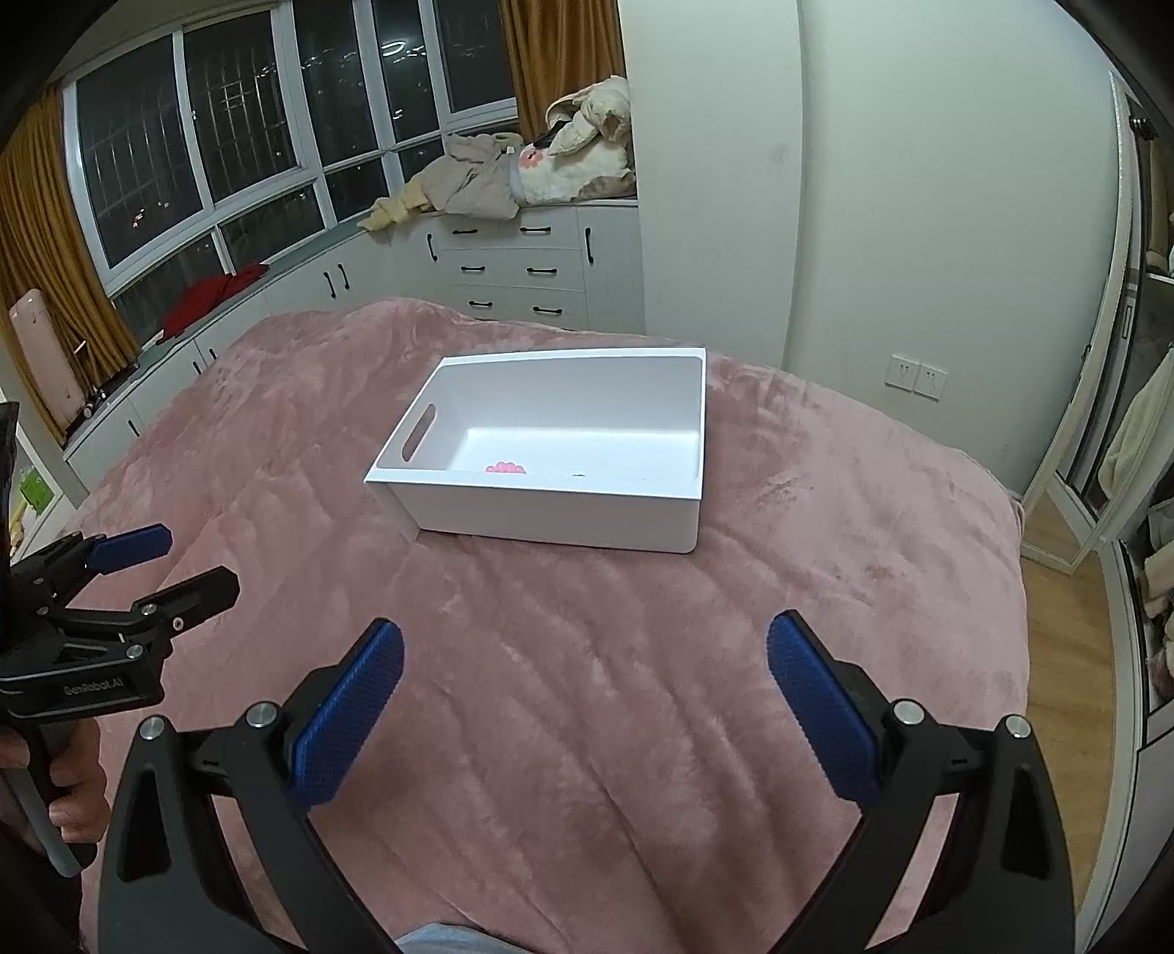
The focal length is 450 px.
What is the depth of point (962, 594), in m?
0.289
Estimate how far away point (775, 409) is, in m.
0.485
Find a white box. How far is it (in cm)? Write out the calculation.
Position in the image: (605, 428)
Edges: (391, 435), (703, 451)
Apparent size = √((703 − 391)² + (451 − 435)²) = 312 px
Real size ≈ 31.8 cm
Distance = focal length × real size ÷ apparent size = 450 × 31.8 ÷ 312 = 45.9 cm
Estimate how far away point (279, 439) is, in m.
0.552
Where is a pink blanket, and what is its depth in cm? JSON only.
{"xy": [588, 766], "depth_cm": 27.4}
